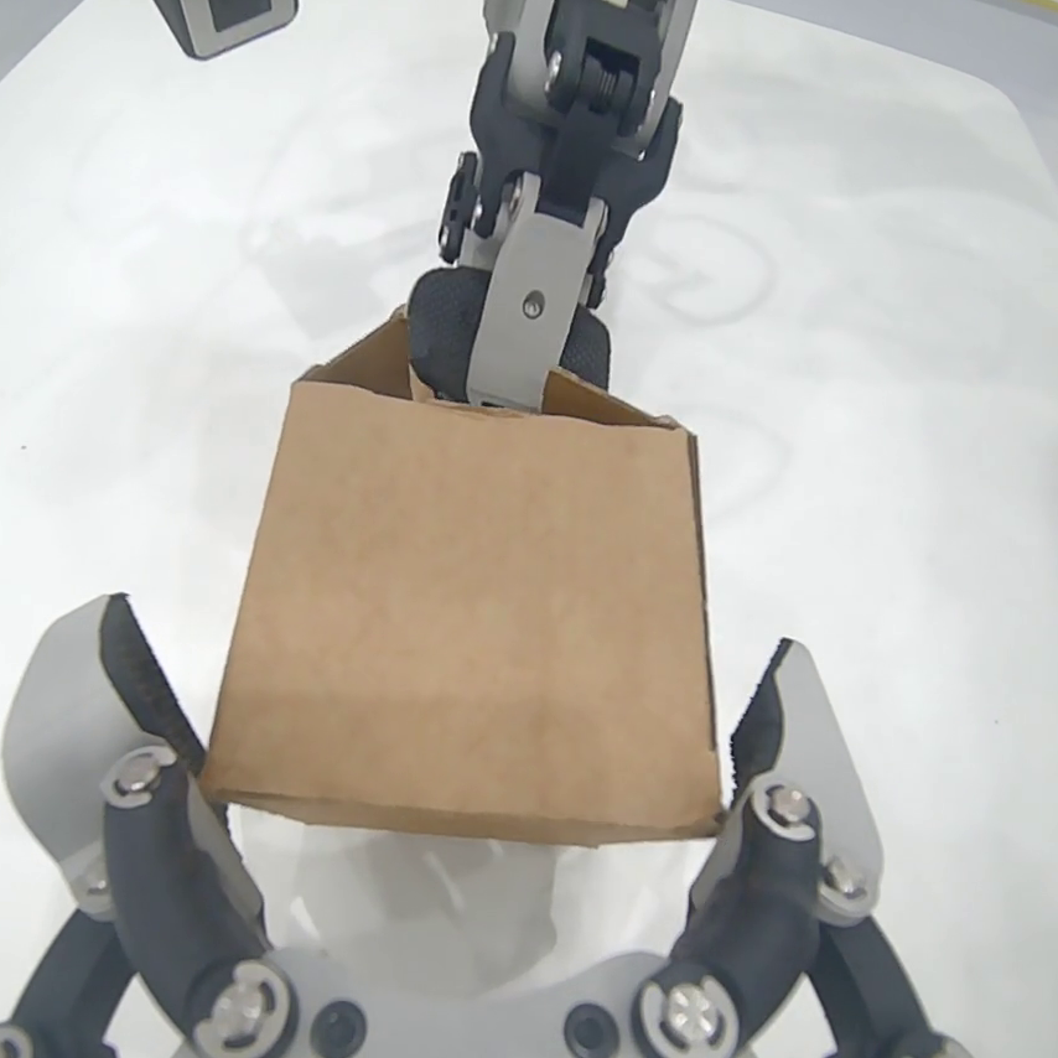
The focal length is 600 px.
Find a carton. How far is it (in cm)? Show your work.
Pixel: (471, 633)
Endpoints: (254, 547), (706, 634)
Size in pixels = sqrt((706 - 254)**2 + (634 - 547)**2) = 460 px
True size ~ 8.3 cm
Distance from the camera = focal length * true size / size in pixels = 600 * 8.3 / 460 = 10.8 cm
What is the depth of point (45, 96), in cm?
27.6
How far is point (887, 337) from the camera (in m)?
0.254
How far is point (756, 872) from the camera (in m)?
0.075
